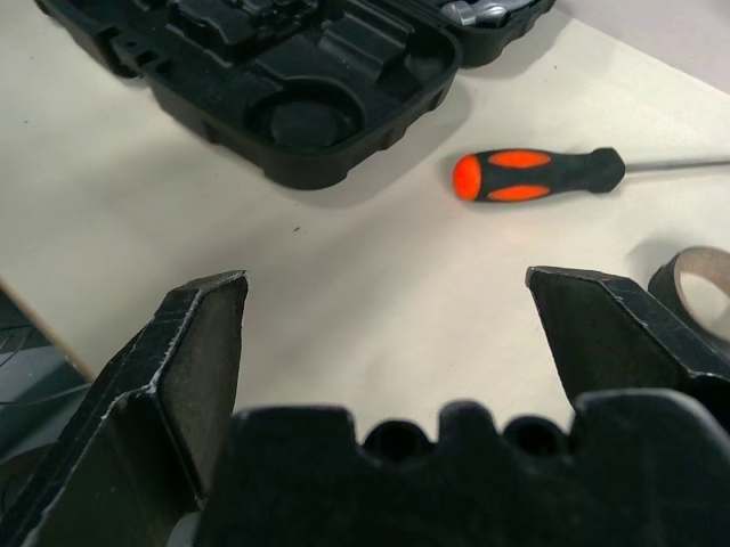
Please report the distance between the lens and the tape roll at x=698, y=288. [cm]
22.9 cm.

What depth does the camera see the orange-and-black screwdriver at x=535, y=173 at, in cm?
I'd estimate 24.6 cm.

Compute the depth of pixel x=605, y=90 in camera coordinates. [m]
Somewhere near 0.325 m.

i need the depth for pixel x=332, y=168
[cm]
Somewhere near 23.0 cm.

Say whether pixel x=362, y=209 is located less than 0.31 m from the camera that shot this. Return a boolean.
True

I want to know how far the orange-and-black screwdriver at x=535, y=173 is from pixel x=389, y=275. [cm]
Around 10.7 cm.

